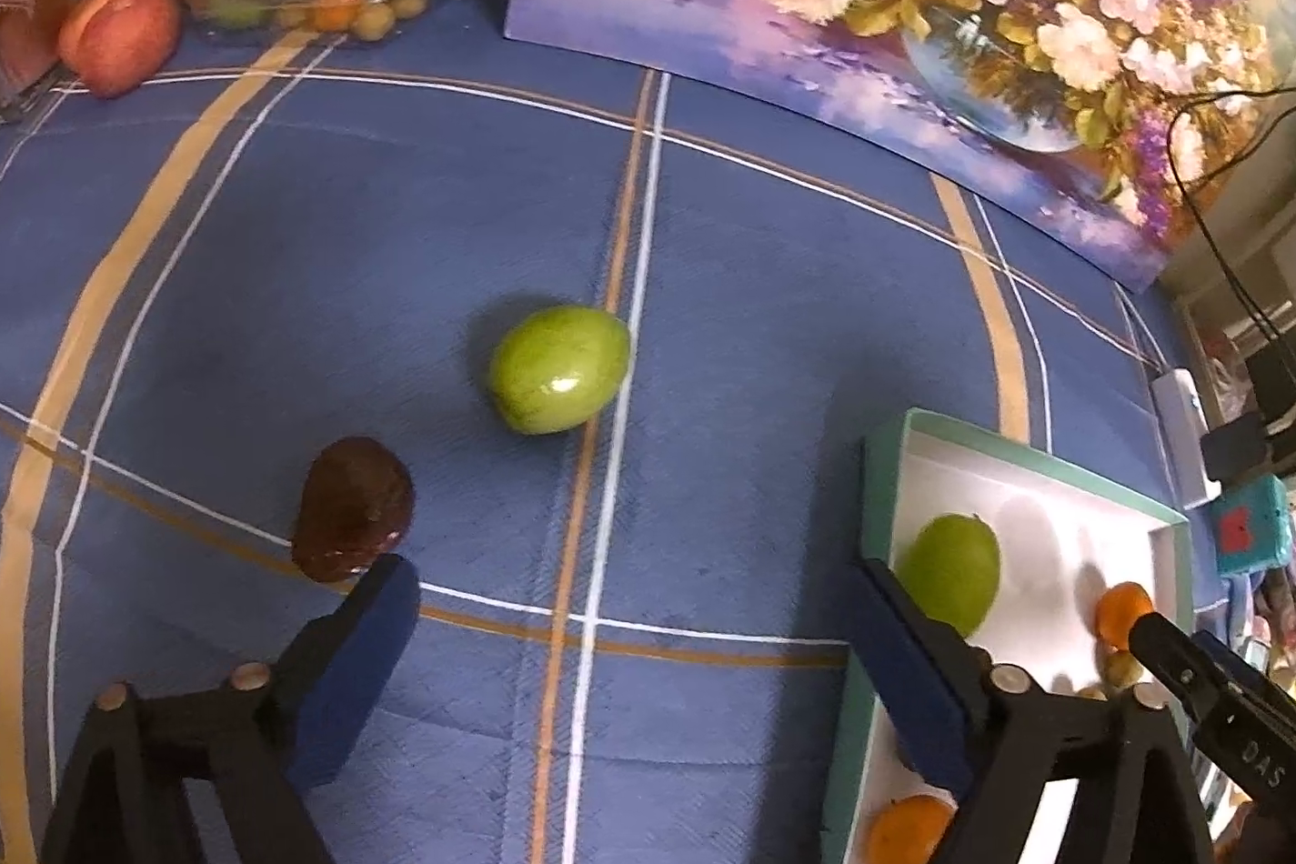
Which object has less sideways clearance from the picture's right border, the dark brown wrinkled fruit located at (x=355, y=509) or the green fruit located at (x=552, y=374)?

The green fruit

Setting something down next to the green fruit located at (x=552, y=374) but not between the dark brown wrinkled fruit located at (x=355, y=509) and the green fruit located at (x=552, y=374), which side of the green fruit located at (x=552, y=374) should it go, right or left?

Right

